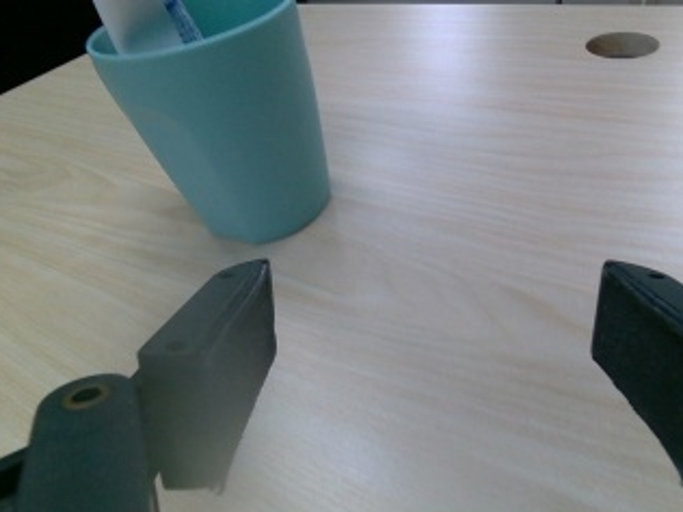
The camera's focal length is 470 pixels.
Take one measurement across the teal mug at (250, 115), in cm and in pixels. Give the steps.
True size ≈ 7.3 cm
Opposite edges: (145, 139), (314, 101)
Size in pixels = √((314 - 145)² + (139 - 101)²) = 173 px
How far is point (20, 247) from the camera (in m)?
0.27
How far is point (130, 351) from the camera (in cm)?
20.2
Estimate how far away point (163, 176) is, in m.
0.31
